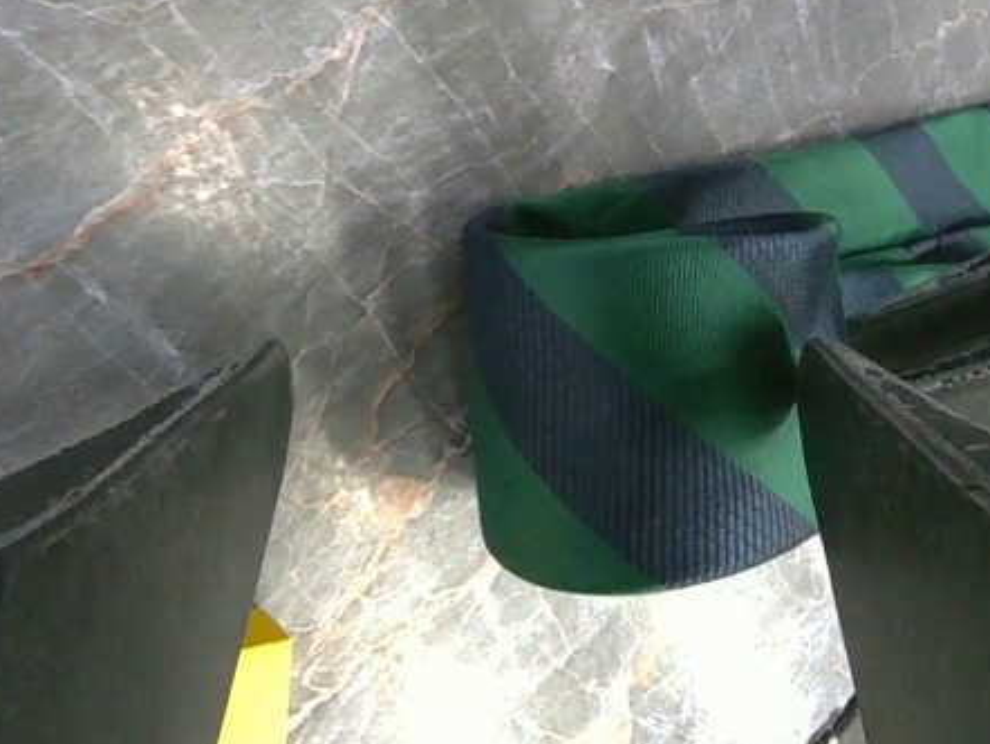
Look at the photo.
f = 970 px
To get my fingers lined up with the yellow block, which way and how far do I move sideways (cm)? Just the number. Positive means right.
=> -4.4
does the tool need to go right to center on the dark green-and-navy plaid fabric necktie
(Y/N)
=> Y.
